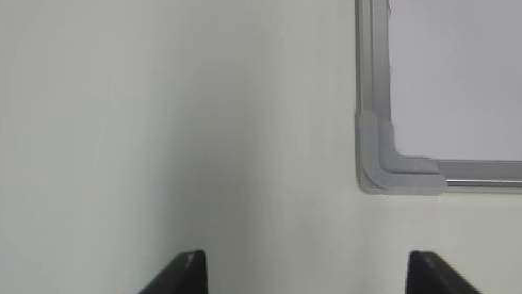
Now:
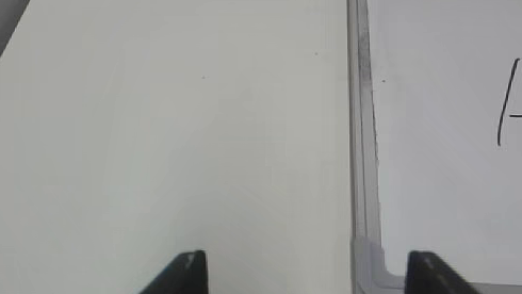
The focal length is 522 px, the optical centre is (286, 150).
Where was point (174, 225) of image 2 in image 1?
[148, 104]
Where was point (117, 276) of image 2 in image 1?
[91, 167]
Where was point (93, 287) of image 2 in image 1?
[66, 181]
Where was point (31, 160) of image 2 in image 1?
out of view
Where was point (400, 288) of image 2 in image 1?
[410, 170]
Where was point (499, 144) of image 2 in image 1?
out of view
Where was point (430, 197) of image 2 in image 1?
[452, 55]
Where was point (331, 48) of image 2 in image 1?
out of view
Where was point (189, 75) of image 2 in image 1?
out of view
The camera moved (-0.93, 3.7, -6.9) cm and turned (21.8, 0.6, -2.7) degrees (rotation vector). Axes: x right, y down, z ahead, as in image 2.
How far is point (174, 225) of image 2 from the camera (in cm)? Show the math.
In image 1: (148, 104)
Lens distortion: small
With the camera's turn undone = (148, 104) rotated by (-21.8, -0.6, 2.7) degrees = (134, 300)
Shift in y = 300 − 225 = 75 px
Pixels from centre = 300 − 150 = 150 px
Depth = (focal length × move down − pixels from centre × move ahead) ÷ shift = (522 × 3.7 − 150 × (-6.9)) ÷ 75 = (1931.4 − (-1035)) ÷ 75 = 2966.4 ÷ 75 = 39.6 cm
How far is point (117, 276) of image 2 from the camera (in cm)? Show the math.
In image 1: (91, 167)
Lens distortion: small
With the camera's turn undone = (91, 167) rotated by (-21.8, -0.6, 2.7) degrees = (62, 368)
Shift in y = 368 − 276 = 92 px
Pixels from centre = 368 − 150 = 218 px
Depth = (focal length × move down − pixels from centre × move ahead) ÷ shift = (522 × 3.7 − 218 × (-6.9)) ÷ 92 = (1931.4 − (-1504.2)) ÷ 92 = 3435.6 ÷ 92 = 37.3 cm
